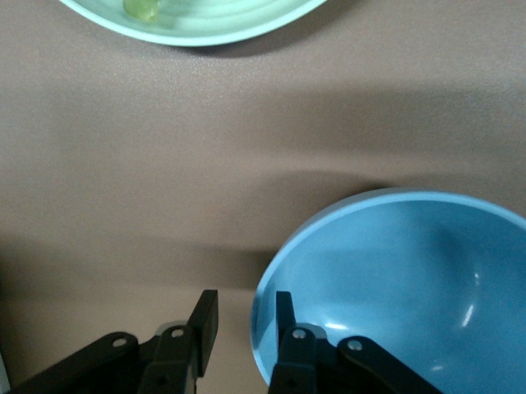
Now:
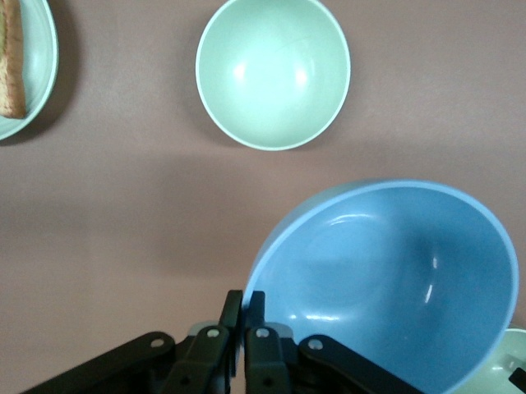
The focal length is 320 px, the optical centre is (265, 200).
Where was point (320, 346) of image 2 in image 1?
on the gripper
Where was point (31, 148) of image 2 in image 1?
[312, 56]
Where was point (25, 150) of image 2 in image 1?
[297, 62]
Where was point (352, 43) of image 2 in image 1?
out of view
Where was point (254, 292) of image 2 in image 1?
on the gripper
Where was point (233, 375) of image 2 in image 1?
on the gripper
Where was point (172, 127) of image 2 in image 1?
out of view
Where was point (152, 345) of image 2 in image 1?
on the gripper
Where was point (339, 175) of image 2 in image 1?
out of view
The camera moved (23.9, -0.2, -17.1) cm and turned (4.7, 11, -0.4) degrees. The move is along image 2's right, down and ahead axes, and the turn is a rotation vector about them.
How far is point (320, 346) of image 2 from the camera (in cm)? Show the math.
Same point in image 1: it moves with the camera, so can't triangulate
Estimated depth ≈ 10.8 cm
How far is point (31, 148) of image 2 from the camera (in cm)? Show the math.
Same point in image 1: (312, 56)
Lens distortion: small
Without the rotation = (312, 56) rotated by (-4.7, -11, 0.4) degrees = (251, 88)
Disparity in x = 251 - 31 = 220 px
Pixels from centre = 251 - 265 = -14 px
Depth = (focal length × move right - pixels from centre × move ahead) / disparity = (320 × 23.9 - (-14) × (-17.1)) / 220 = (7648 - 239.4) / 220 = 7408.6 / 220 = 33.7 cm
